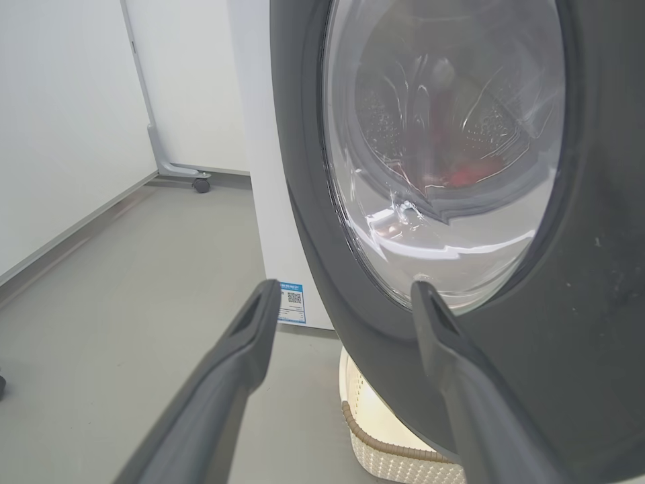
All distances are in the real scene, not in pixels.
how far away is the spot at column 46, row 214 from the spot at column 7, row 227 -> About 10.2 centimeters.
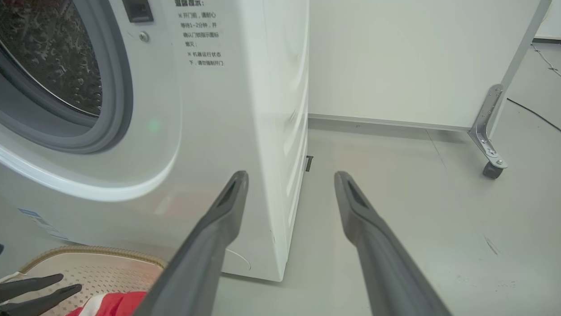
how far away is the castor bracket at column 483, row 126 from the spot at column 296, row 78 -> About 68.5 centimeters.
